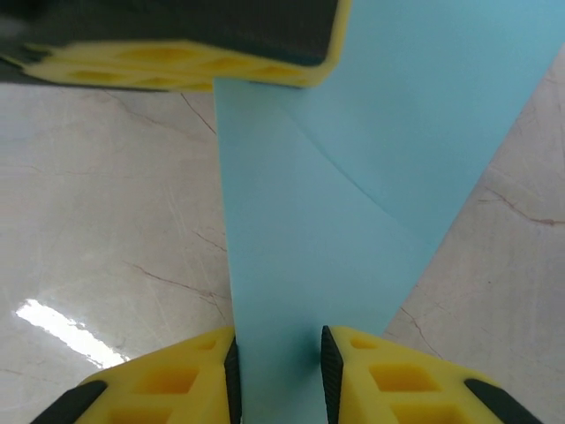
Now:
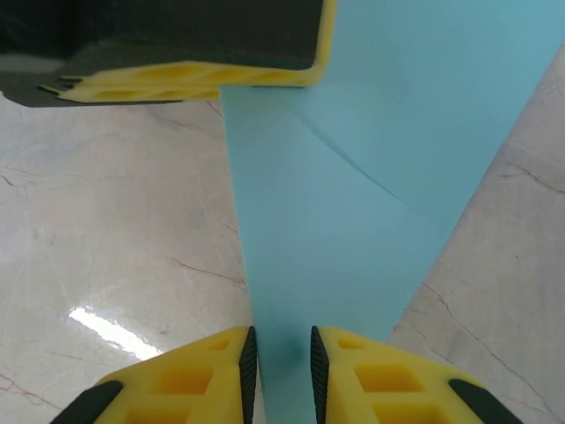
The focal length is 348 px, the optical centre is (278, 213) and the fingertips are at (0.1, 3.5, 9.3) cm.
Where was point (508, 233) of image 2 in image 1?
[483, 258]
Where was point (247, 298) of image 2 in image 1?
[215, 311]
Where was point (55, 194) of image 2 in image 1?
[4, 186]
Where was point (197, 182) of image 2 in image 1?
[168, 184]
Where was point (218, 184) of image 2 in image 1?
[191, 188]
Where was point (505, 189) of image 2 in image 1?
[482, 214]
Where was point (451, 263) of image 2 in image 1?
[426, 286]
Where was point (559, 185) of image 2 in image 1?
[532, 214]
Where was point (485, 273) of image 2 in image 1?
[458, 297]
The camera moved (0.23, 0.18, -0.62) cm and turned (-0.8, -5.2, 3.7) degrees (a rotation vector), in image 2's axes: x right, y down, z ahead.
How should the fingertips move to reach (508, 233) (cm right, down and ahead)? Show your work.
Same point in image 1: (483, 258)
Lens distortion: small
Corrected for the turn = (483, 258) rotated by (0.8, 5.2, -3.7) degrees = (530, 241)
Disparity in x = 530 - 508 = 22 px
Pixels from centre = 530 - 278 = 252 px
Depth = (focal length · move right - pixels from centre · move ahead) / disparity = (348 · 0.23 - 252 · (-0.62)) / 22 = (80.04 - (-156.24)) / 22 = 236.28 / 22 = 10.7 cm
Right of the camera = (x - centre x) · depth / focal length = (508 - 278) · 10.7 / 348 = 7.1 cm
Down from the camera = (y - centre y) · depth / focal length = (233 - 213) · 10.7 / 348 = 0.6 cm
Offset = (right, down, depth) - fingertips = (7.1, 0.6, 10.7) - (0.1, 3.5, 9.3) = (7.0, -2.9, 1.4) cm
Between the fingers? no
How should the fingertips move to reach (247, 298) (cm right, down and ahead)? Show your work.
Same point in image 1: (215, 311)
Lens distortion: small
Corrected for the turn = (215, 311) rotated by (0.8, 5.2, -3.7) degrees = (254, 307)
Disparity in y = 307 - 298 = 9 px, too small to triangulate
Depth ≈ 11.7 cm
Right of the camera = (x - centre x) · depth / focal length = (247 - 278) · 11.7 / 348 = -1.0 cm
Down from the camera = (y - centre y) · depth / focal length = (298 - 213) · 11.7 / 348 = 2.9 cm
Offset = (right, down, depth) - fingertips = (-1.0, 2.9, 11.7) - (0.1, 3.5, 9.3) = (-1.1, -0.6, 2.4) cm
Between the fingers? no
